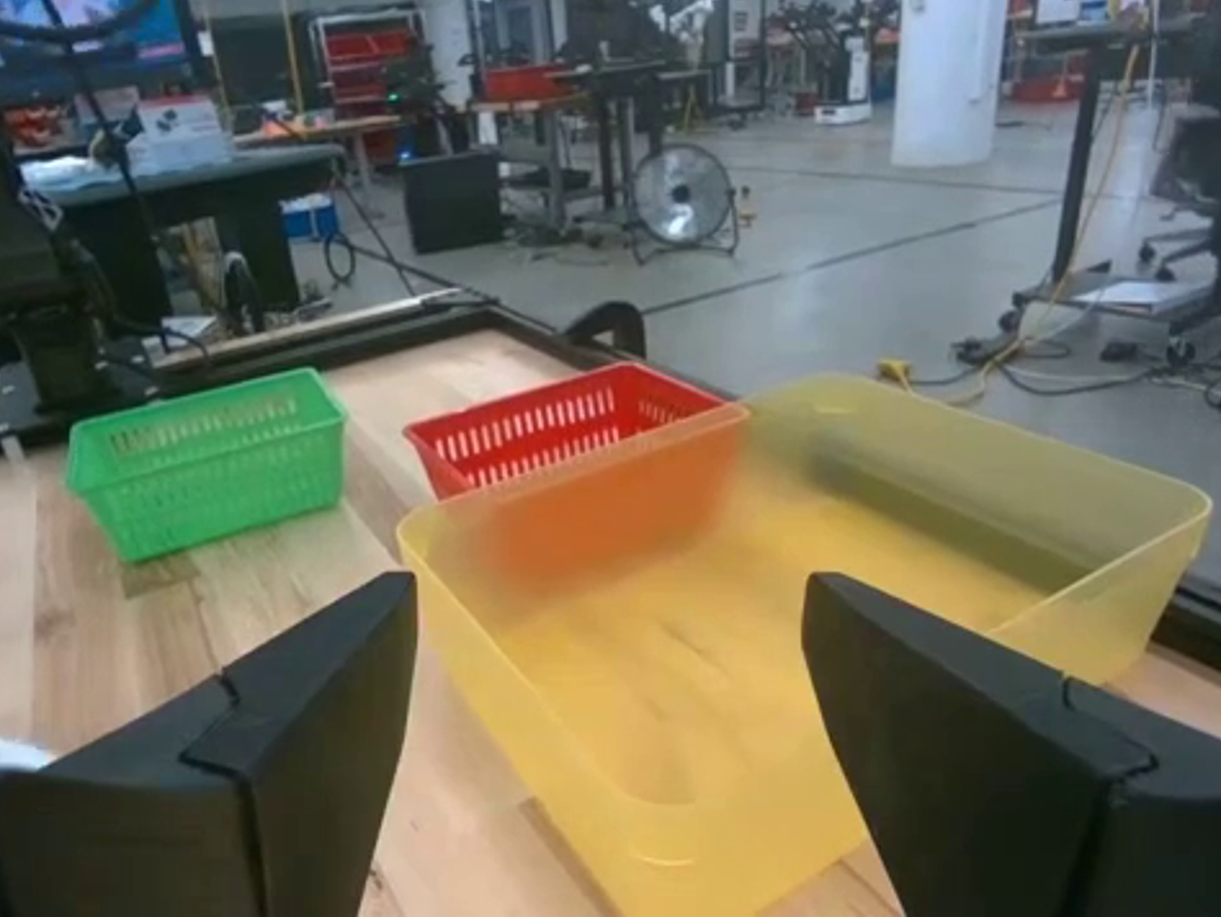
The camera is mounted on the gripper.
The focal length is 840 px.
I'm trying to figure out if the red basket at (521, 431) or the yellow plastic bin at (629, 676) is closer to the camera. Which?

yellow plastic bin

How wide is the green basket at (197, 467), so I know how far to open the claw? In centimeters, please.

14.0

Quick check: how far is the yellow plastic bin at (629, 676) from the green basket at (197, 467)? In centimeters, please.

26.7

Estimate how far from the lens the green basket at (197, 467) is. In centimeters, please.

45.9

